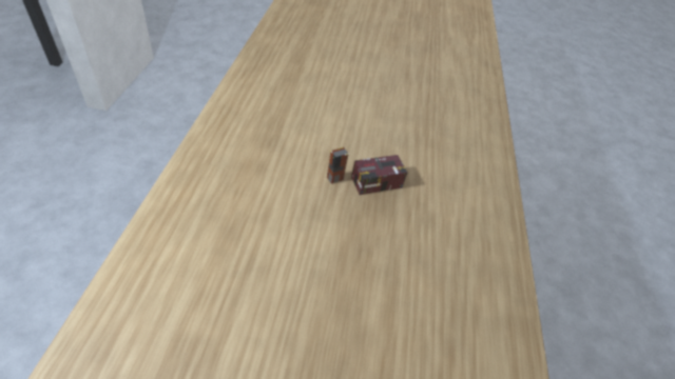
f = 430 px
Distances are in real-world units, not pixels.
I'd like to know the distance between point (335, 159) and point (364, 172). 5 cm
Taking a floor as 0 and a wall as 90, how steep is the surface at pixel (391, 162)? 0°
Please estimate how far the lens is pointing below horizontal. 48°
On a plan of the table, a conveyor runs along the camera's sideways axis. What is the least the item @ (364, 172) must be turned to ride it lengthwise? 18°
